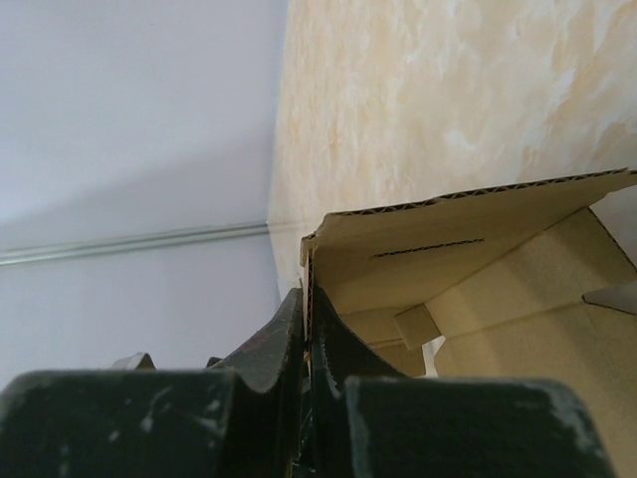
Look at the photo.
The real-world distance between the spot at 374,139 and the spot at 488,292 is approximately 17.1 centimetres.
The real-world distance between the spot at 269,262 and the spot at 596,372 is approximately 89.8 centimetres.
The real-world distance between the spot at 527,455 and the spot at 488,318 is approximately 17.3 centimetres.
The z-distance from the camera to the spot at 113,176 is 75.5 centimetres.
The picture puts the spot at 374,139 at a depth of 31.3 centimetres.
The range offset of the spot at 269,262 beyond the spot at 527,455 is 97.5 centimetres.
